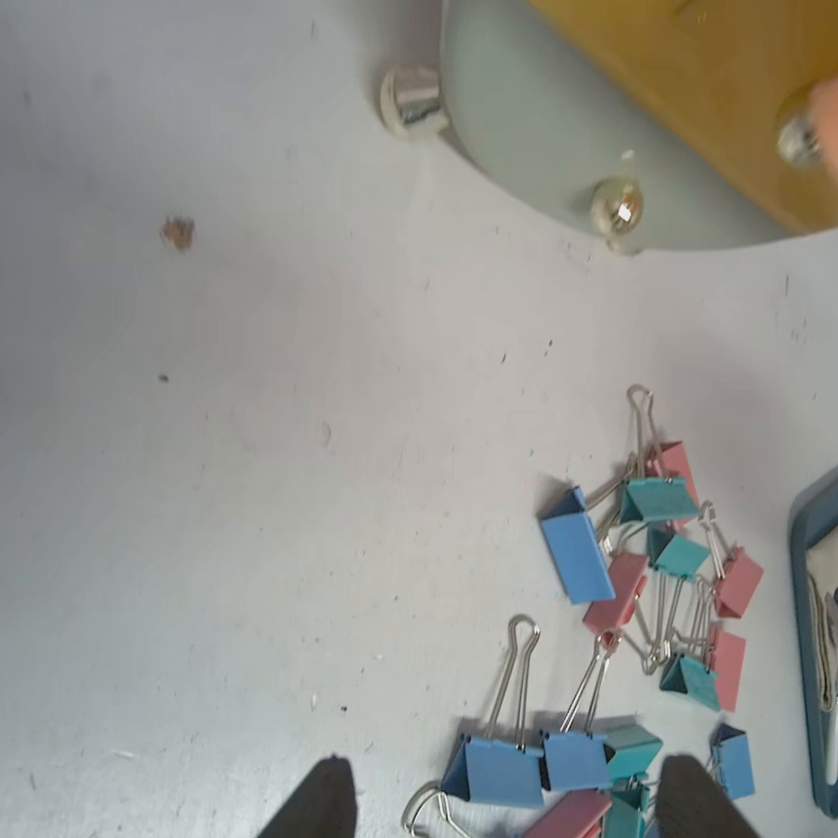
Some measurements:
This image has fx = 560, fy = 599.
Would the pink clip at (607,617) be to the right of the fingers in this picture? Reply YES or NO.
=> YES.
Horizontally, is the gripper to the left or right of the blue clip at (568,527) in the frame?
=> Left.
